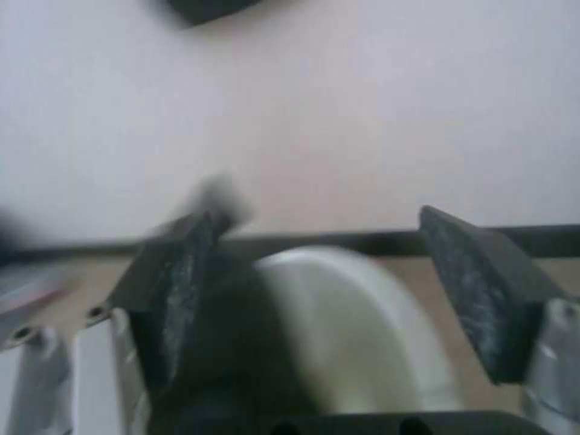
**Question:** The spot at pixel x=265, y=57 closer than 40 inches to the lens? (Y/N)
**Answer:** Y

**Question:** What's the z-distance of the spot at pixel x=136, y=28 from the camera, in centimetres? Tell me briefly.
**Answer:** From the lens, the spot at pixel x=136, y=28 is about 40.6 centimetres away.

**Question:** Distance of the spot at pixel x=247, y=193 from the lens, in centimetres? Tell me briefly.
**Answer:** The z-distance from the camera to the spot at pixel x=247, y=193 is 58.0 centimetres.

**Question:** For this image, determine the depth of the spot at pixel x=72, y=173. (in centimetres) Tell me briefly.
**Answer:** In camera coordinates, the spot at pixel x=72, y=173 has a depth of 61.0 centimetres.

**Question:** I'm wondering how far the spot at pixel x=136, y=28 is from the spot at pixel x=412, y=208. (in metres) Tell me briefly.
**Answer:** distance from the spot at pixel x=412, y=208 to the spot at pixel x=136, y=28 is roughly 0.497 metres

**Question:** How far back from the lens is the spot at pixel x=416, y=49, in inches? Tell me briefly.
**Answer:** In camera coordinates, the spot at pixel x=416, y=49 has a depth of 14.7 inches.

